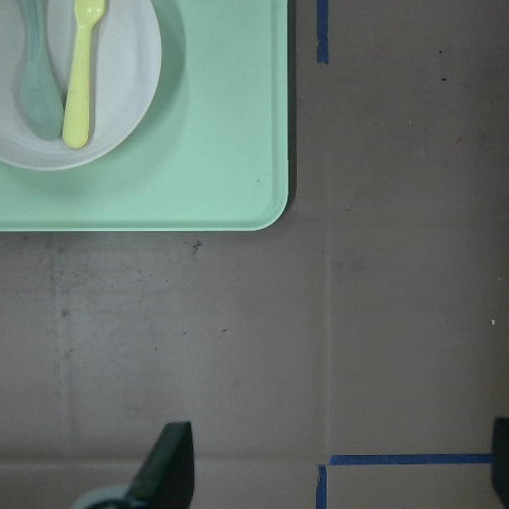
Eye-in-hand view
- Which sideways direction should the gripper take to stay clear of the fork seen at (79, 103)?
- Right.
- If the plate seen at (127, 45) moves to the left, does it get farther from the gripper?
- Yep.
